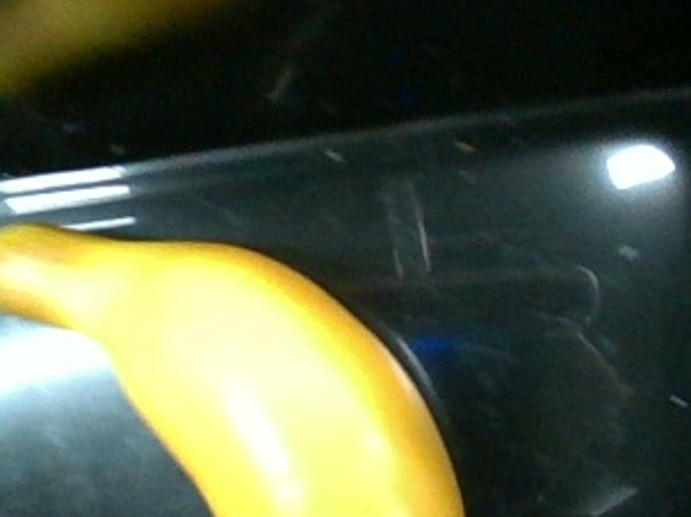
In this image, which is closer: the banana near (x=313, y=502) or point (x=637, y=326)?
The banana near (x=313, y=502)
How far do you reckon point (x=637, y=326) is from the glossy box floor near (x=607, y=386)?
Roughly 0.5 inches
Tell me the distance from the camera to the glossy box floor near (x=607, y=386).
Roughly 6.3 inches
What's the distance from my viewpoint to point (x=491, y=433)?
Roughly 6.4 inches
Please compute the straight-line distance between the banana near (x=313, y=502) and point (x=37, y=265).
Roughly 2.5 inches
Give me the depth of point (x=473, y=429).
Roughly 6.4 inches
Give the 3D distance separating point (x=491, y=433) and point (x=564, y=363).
Roughly 0.7 inches
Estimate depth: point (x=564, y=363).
Roughly 6.3 inches
